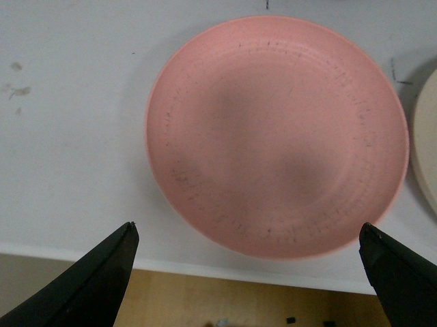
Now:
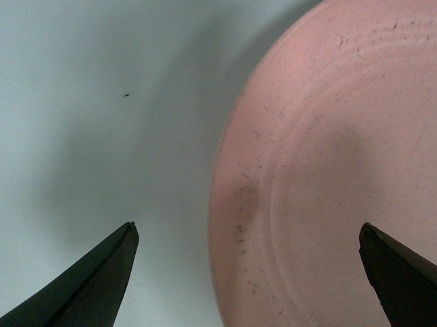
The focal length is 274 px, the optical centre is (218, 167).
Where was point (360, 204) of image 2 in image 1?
[233, 119]
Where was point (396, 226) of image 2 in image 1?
[250, 134]
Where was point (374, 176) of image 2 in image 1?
[244, 107]
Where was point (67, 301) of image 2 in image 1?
on the gripper
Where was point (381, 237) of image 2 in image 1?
on the gripper
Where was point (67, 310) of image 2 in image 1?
on the gripper
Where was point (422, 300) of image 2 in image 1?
on the gripper
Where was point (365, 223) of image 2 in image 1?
on the gripper
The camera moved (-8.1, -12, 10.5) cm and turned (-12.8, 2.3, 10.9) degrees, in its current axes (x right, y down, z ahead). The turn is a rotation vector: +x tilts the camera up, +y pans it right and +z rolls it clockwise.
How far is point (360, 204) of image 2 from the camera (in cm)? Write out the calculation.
Match in image 1: (233, 119)
Lens distortion: small
Corrected for the turn = (233, 119) rotated by (12.8, -2.3, -10.9) degrees = (207, 52)
Parallax in x = 207 - 360 = -153 px
Pixels from centre = 207 - 218 = -11 px
Depth = (focal length * move right - pixels from centre * move ahead) / parallax = (274 * (-8.1) - (-11) * 10.5) / (-153) = (-2219.4 - (-115.5)) / (-153) = -2103.9 / (-153) = 13.8 cm
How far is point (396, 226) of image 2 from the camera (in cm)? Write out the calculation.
Match in image 1: (250, 134)
Lens distortion: small
Corrected for the turn = (250, 134) rotated by (12.8, -2.3, -10.9) degrees = (227, 65)
Parallax in x = 227 - 396 = -169 px
Pixels from centre = 227 - 218 = 9 px
Depth = (focal length * move right - pixels from centre * move ahead) / parallax = (274 * (-8.1) - 9 * 10.5) / (-169) = (-2219.4 - 94.5) / (-169) = -2313.9 / (-169) = 13.7 cm
